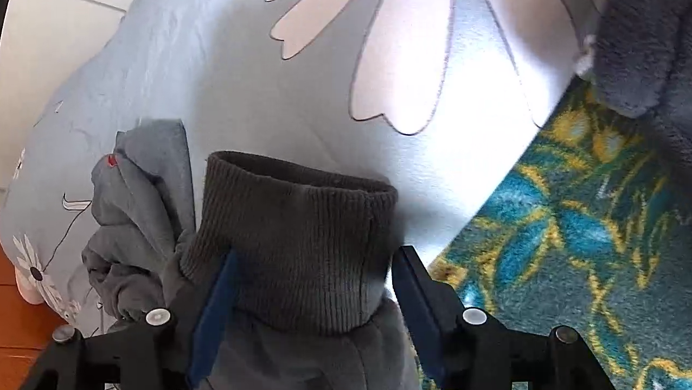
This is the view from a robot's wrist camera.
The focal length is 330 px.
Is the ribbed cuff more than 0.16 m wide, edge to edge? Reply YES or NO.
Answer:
NO
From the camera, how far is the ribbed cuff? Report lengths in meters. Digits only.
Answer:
0.109
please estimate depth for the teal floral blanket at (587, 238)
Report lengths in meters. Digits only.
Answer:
0.103
